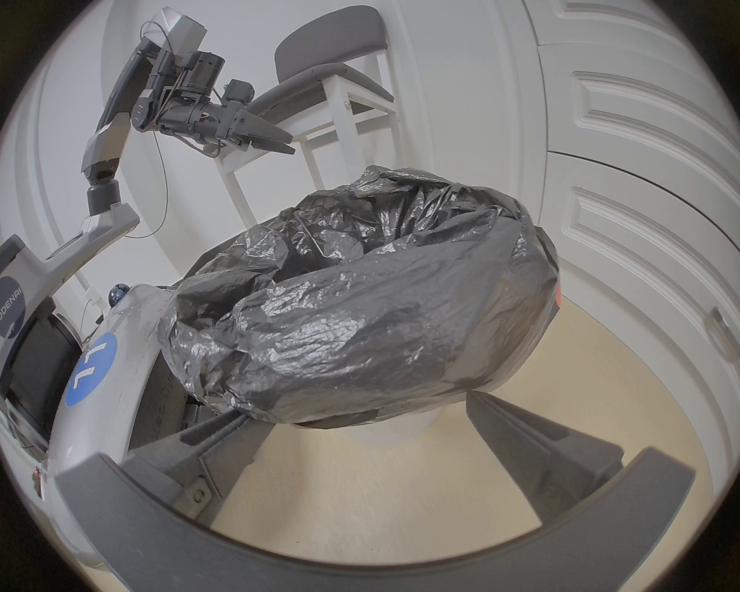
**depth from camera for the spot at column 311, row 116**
~249 mm

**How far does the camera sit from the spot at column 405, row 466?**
~200 mm

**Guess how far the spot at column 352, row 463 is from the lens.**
~214 mm

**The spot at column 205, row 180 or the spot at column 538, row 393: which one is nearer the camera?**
the spot at column 538, row 393

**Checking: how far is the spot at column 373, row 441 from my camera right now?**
~233 mm

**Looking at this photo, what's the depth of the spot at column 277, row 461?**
~223 mm

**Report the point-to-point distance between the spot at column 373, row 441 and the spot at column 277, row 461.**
~147 mm

